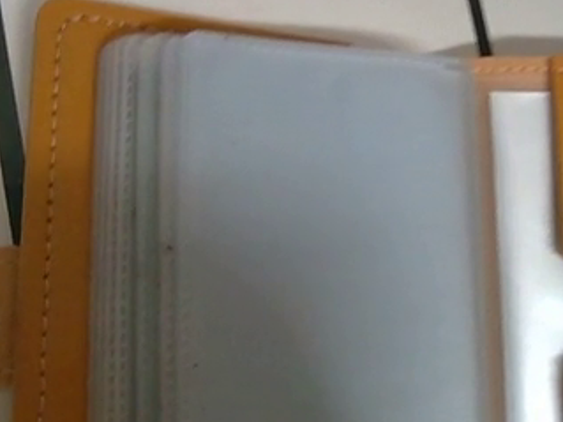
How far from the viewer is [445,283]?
0.413 feet

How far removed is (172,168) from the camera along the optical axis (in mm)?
111

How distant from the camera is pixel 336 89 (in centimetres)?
12.3

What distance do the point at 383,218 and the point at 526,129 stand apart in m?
0.039

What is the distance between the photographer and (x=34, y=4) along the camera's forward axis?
12.1 centimetres

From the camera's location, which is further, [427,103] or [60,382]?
[427,103]

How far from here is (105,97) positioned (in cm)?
11.7

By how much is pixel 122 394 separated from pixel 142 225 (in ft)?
0.085

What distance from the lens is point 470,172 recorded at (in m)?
0.132

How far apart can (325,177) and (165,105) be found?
0.097ft

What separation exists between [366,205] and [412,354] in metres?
0.027

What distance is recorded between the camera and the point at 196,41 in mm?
116

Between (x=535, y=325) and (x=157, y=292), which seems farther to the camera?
(x=535, y=325)

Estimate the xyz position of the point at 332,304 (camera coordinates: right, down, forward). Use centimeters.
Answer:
(0.9, 1.6, 11.9)

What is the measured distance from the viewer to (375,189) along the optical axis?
0.124m

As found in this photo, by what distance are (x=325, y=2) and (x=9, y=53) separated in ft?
0.199

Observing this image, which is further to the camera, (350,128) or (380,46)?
(380,46)

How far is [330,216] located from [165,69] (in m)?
0.037

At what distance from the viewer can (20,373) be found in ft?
0.356

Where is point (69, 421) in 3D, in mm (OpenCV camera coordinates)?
(-33, 33, 110)

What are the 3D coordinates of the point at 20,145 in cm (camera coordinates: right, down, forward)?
(-4.3, -1.1, 11.6)
